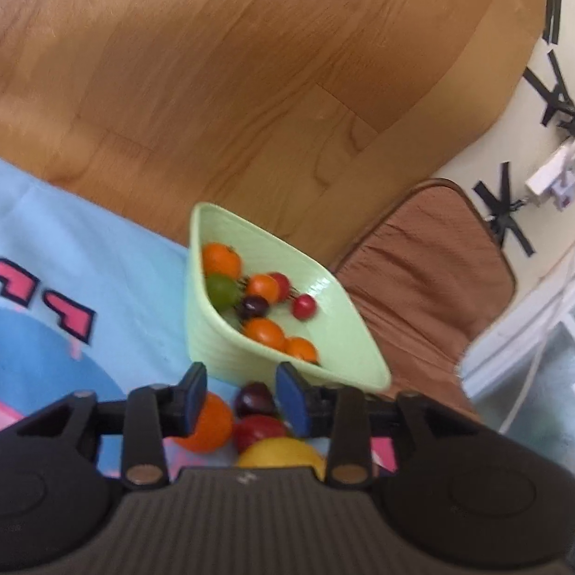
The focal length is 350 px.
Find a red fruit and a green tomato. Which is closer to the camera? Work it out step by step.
Red fruit: at (252, 429), depth ≈ 18.3 cm
Green tomato: at (223, 292), depth ≈ 25.8 cm
Depths: 18.3 < 25.8
Closer to the camera: red fruit
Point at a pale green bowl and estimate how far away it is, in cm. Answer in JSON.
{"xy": [350, 357], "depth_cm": 29.1}
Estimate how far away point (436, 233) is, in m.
0.382
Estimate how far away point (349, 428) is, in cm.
7.8
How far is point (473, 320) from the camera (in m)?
0.505
